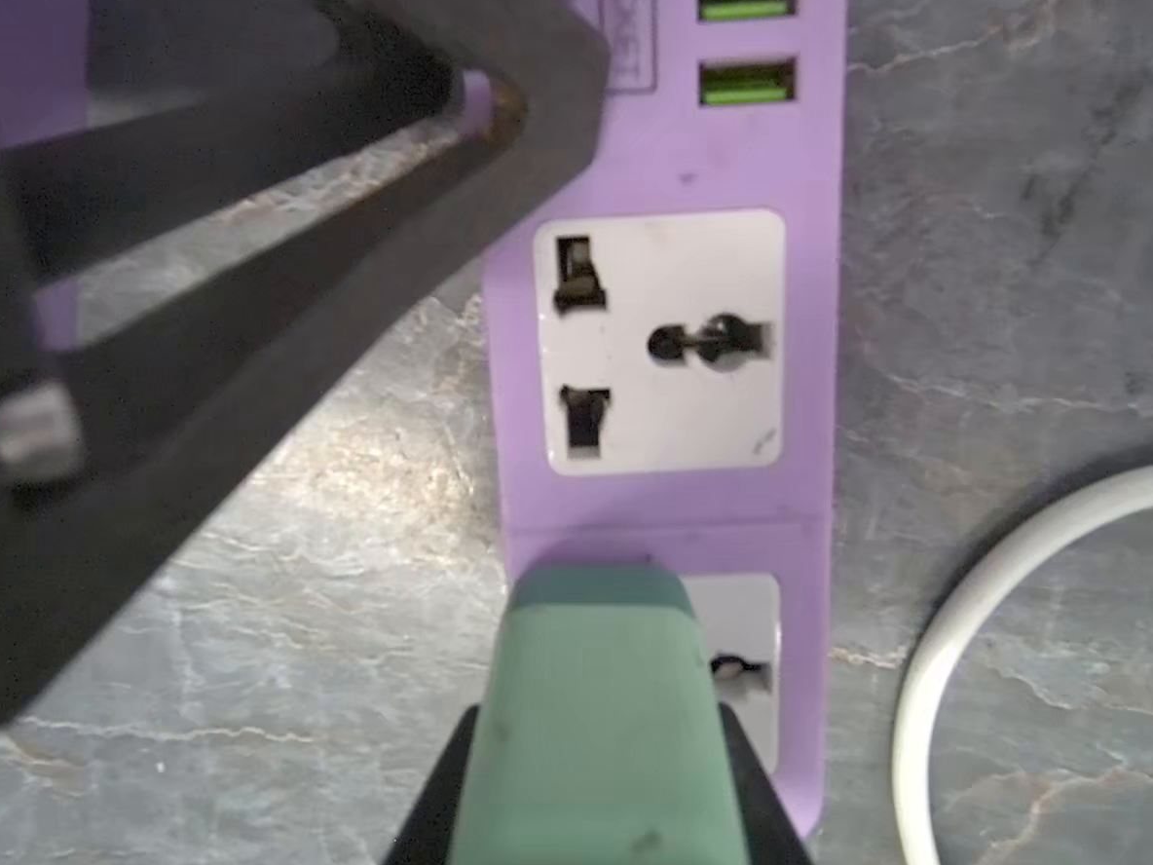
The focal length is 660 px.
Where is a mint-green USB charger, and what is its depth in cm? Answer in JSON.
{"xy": [559, 818], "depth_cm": 5.7}
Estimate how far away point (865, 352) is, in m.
0.12
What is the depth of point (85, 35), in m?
0.11
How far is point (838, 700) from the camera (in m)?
0.14
